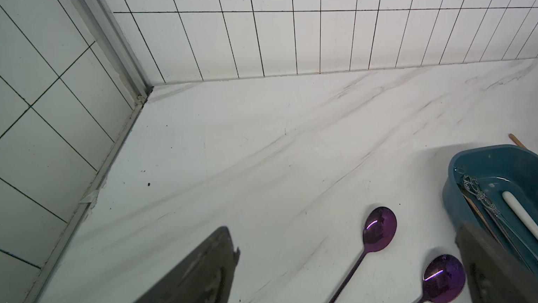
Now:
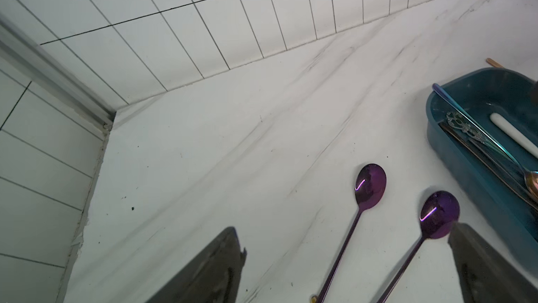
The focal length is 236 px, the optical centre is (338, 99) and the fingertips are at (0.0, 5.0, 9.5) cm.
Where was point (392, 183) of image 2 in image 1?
[400, 232]
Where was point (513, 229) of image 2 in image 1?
out of view
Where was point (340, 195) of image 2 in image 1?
[348, 229]
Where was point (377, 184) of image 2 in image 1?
[387, 229]
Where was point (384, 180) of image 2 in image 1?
[394, 227]
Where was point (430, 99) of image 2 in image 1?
[455, 158]
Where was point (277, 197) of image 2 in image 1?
[287, 213]
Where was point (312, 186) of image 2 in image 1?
[321, 212]
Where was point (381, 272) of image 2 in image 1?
out of view
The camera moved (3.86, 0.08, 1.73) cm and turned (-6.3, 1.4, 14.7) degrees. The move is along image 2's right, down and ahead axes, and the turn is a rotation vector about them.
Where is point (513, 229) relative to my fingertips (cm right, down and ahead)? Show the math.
Match in image 1: out of view, so can't triangulate
Estimated depth ≈ 22.8 cm
Right of the camera ≈ 16.9 cm
Down from the camera ≈ 11.7 cm
Offset = (right, down, depth) − fingertips = (16.9, 11.7, 22.8) − (0.0, 5.0, 9.5) = (16.9, 6.7, 13.3) cm
Would closing now pinch that exact spot? no
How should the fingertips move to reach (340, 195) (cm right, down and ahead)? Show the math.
Match in image 1: (348, 229)
Lens distortion: small, but non-square pixels can throw off triangulation
Estimated depth ≈ 31.5 cm
Right of the camera ≈ 0.3 cm
Down from the camera ≈ 11.9 cm
Offset = (right, down, depth) − fingertips = (0.3, 11.9, 31.5) − (0.0, 5.0, 9.5) = (0.3, 6.9, 22.0) cm
Would closing now pinch that exact spot? no
